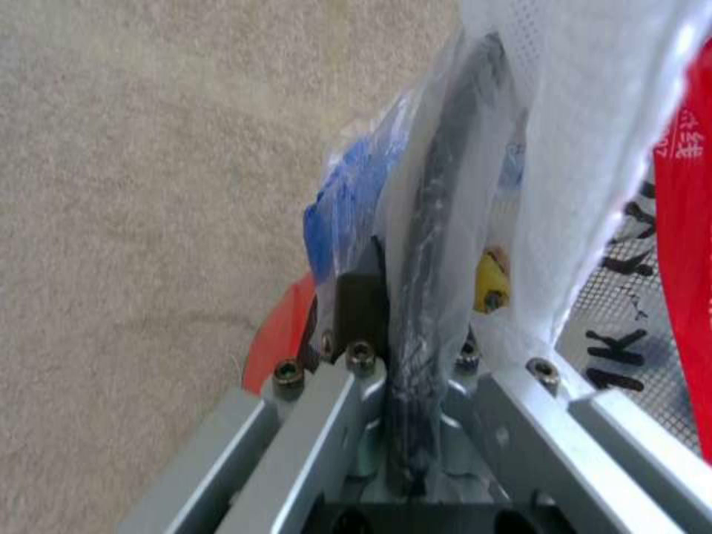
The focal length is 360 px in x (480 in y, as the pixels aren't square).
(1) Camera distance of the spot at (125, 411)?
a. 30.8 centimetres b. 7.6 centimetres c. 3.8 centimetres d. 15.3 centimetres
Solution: a.
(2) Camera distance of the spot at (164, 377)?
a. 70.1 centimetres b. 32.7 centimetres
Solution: b.
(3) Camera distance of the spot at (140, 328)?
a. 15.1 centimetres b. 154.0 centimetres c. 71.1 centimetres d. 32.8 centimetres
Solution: d.
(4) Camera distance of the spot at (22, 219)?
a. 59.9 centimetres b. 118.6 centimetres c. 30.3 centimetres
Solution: c.
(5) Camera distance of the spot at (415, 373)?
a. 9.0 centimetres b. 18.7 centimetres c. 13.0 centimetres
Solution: a.
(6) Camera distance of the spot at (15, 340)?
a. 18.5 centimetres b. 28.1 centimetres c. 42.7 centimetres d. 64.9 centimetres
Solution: b.
